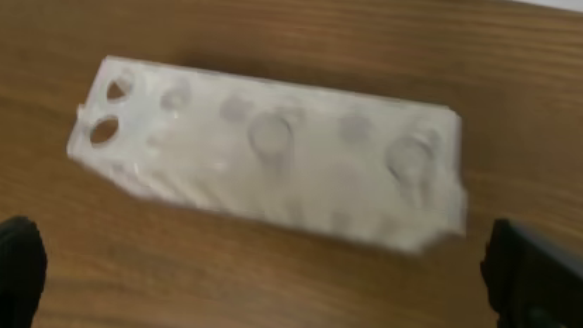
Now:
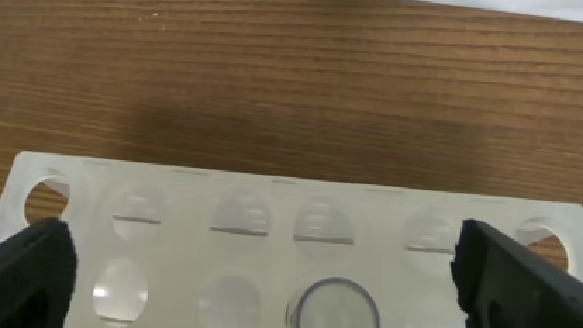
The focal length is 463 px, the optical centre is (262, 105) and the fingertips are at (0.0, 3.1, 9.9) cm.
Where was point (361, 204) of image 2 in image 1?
[312, 101]
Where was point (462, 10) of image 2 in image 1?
out of view
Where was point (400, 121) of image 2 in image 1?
[379, 74]
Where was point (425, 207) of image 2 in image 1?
[353, 105]
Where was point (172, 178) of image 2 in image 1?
[197, 78]
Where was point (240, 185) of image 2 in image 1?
[240, 85]
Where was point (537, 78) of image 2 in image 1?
[493, 48]
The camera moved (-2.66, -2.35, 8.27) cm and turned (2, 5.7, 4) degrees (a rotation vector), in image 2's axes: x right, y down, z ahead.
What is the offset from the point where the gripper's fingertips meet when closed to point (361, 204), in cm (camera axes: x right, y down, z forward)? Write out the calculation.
In image 1: (312, 101)
Lens distortion: small
Corrected for the turn = (312, 101) rotated by (-2, -5.7, -4) degrees = (266, 115)
Shift in x = 266 - 361 = -95 px
Pixels from centre = 266 - 262 = 4 px
Depth = (focal length · move right - pixels from centre · move ahead) / shift = (463 · (-2.66) - 4 · 8.27) / (-95) = (-1231.58 - 33.08) / (-95) = -1264.66 / (-95) = 13.3 cm
Right of the camera = (x - centre x) · depth / focal length = (361 - 262) · 13.3 / 463 = 2.8 cm
Down from the camera = (y - centre y) · depth / focal length = (204 - 105) · 13.3 / 463 = 2.8 cm
From the fingertips = (right, down, depth) - fingertips = (2.8, 2.8, 13.3) - (0.0, 3.1, 9.9) = (2.8, -0.3, 3.4) cm
Between the fingers? no
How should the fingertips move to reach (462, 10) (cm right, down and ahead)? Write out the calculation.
In image 1: out of view, so can't triangulate
Estimated depth ≈ 28.0 cm
Right of the camera = (x - centre x) · depth / focal length = (462 - 262) · 28.0 / 463 = 12.1 cm
Down from the camera = (y - centre y) · depth / focal length = (10 - 105) · 28.0 / 463 = -5.7 cm
From the fingertips = (right, down, depth) - fingertips = (12.1, -5.7, 28.0) - (0.0, 3.1, 9.9) = (12.1, -8.8, 18.1) cm
Between the fingers? no
